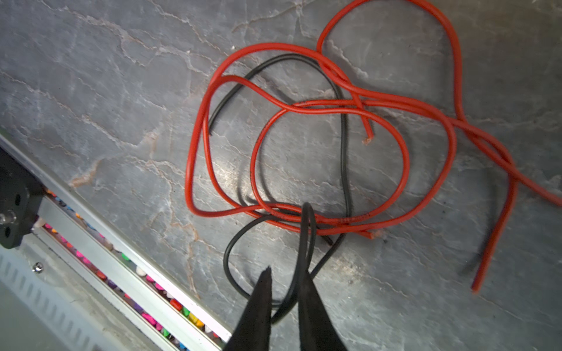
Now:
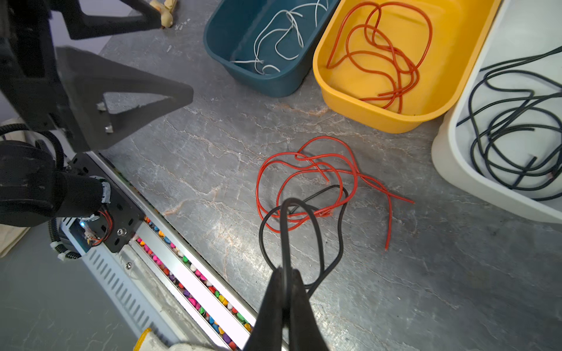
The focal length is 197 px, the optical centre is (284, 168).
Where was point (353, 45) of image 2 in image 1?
out of view
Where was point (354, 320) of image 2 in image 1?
out of view
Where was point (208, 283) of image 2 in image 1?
[168, 295]
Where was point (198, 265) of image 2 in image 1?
[148, 268]
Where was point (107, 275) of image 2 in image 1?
[15, 279]
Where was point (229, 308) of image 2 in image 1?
[206, 332]
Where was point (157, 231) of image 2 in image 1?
[72, 212]
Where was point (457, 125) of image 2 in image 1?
out of view
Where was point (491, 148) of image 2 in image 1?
out of view
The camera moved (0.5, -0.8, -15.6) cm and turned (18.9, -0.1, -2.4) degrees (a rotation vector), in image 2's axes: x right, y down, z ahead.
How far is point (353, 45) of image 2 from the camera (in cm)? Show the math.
In image 1: out of view, so can't triangulate
Estimated depth ≈ 30.7 cm
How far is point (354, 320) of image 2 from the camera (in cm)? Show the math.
In image 1: out of view, so can't triangulate
Estimated depth ≈ 23.4 cm
